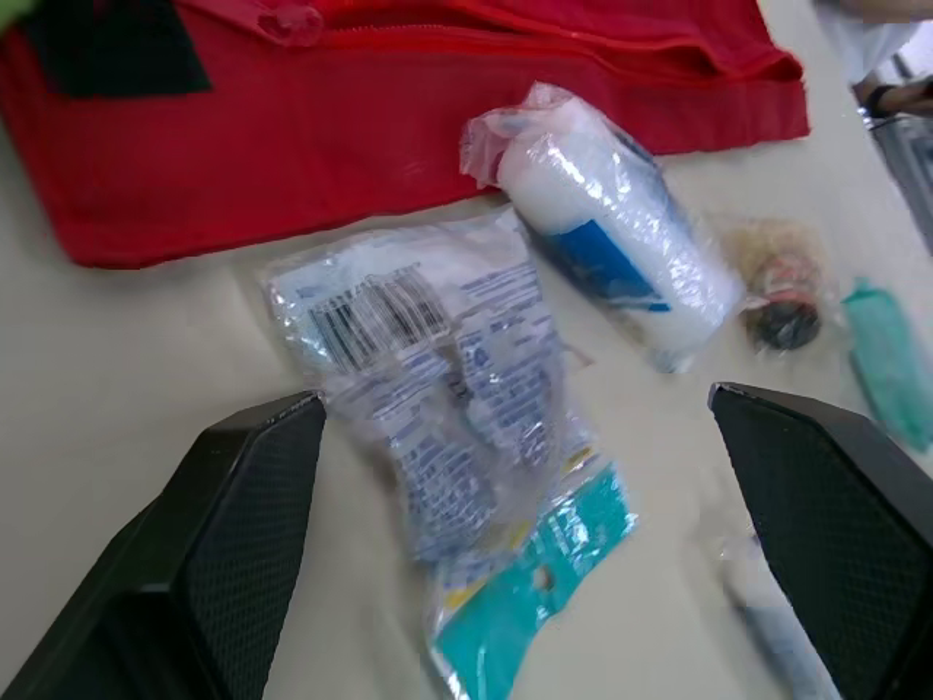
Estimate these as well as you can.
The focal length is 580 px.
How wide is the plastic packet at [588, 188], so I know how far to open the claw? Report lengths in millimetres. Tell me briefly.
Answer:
Width-wise, the plastic packet at [588, 188] comes in at 37 millimetres.
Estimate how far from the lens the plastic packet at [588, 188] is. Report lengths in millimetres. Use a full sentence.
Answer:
Relative to the camera, the plastic packet at [588, 188] sits at a depth of 145 millimetres.
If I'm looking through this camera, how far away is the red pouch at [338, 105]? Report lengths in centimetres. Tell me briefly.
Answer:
The depth of the red pouch at [338, 105] is 11.9 centimetres.
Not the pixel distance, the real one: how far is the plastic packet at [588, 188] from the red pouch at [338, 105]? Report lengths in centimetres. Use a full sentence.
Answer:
Measured in 3D, the distance from the plastic packet at [588, 188] to the red pouch at [338, 105] is 6.4 centimetres.
